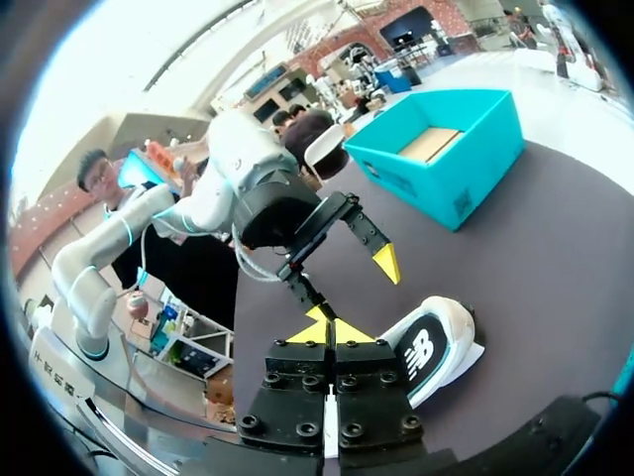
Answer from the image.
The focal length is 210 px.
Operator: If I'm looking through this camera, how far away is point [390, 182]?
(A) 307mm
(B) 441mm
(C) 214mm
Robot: B
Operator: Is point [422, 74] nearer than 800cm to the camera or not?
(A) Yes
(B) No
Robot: A
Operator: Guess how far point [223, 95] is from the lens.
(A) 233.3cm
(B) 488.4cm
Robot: B
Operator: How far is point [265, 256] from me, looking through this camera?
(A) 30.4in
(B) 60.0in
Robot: A
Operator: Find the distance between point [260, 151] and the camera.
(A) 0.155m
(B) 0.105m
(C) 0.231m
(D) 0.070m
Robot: C
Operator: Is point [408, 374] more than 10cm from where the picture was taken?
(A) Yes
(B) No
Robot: A
